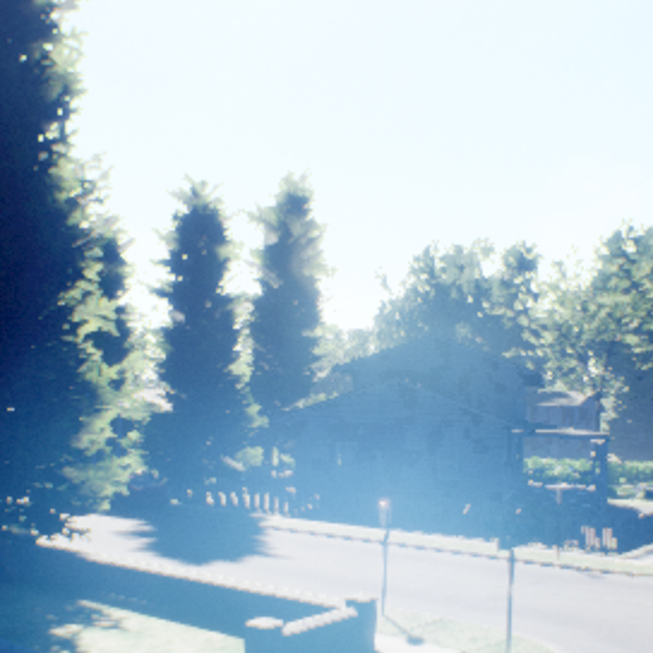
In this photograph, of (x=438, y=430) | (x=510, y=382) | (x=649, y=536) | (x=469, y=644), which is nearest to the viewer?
(x=469, y=644)

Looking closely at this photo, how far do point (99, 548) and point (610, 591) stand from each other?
15069mm

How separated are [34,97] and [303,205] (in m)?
47.8

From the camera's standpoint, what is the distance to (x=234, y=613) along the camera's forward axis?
14500 mm

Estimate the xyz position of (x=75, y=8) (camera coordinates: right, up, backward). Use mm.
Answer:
(-6257, 7896, -21148)

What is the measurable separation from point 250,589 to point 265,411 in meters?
46.6

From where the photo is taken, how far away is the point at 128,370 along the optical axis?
65.5 meters

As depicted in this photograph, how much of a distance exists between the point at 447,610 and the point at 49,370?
10.3 meters

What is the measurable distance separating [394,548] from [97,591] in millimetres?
11564

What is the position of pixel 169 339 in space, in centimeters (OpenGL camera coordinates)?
(-744, -87, -3788)

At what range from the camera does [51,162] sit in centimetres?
1876

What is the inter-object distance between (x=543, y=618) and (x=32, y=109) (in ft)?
53.4

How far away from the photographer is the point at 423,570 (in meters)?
21.3

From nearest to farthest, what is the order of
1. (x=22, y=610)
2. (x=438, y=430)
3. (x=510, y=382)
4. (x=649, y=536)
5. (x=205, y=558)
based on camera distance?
1. (x=22, y=610)
2. (x=205, y=558)
3. (x=649, y=536)
4. (x=438, y=430)
5. (x=510, y=382)

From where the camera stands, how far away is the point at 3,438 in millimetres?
17836

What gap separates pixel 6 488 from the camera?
697 inches

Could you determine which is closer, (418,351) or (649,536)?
(649,536)

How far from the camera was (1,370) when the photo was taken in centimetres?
1774

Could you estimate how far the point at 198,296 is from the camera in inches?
1526

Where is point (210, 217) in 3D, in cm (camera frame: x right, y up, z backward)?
(-540, 496, -3809)

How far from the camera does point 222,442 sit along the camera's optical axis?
3660cm

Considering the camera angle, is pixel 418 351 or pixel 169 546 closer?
pixel 169 546
